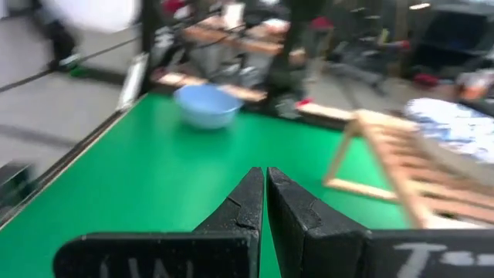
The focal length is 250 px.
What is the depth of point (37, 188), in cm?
36.6
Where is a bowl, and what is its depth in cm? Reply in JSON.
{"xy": [204, 111], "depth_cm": 55.7}
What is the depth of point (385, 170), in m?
0.310
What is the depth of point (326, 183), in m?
0.522
